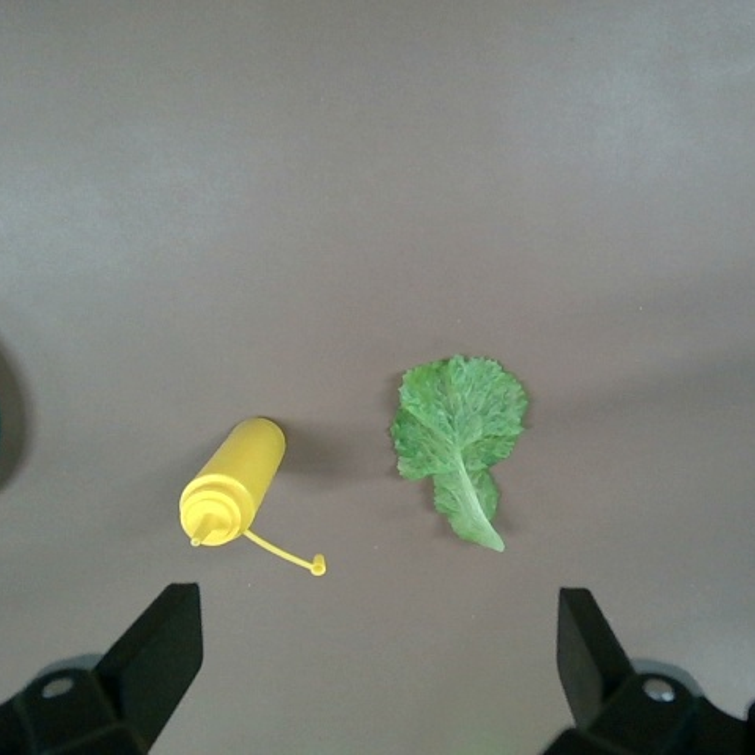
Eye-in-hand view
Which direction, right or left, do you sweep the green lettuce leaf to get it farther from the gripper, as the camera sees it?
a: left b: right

b: right

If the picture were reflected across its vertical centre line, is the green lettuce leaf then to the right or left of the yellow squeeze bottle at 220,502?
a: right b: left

b: left

